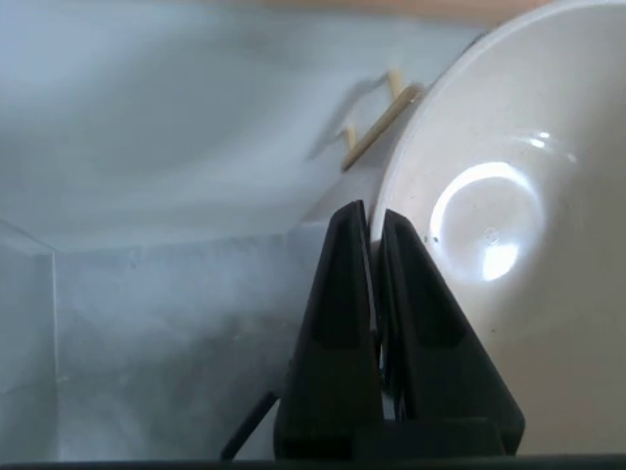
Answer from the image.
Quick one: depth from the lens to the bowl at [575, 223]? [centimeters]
16.0 centimeters
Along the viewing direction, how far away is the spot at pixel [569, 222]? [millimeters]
161 millimeters
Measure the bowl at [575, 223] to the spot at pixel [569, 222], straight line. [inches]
0.1 inches
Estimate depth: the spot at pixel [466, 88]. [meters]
0.122 meters
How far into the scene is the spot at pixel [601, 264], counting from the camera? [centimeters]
15.7 centimeters
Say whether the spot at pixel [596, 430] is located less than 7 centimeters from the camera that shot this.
no
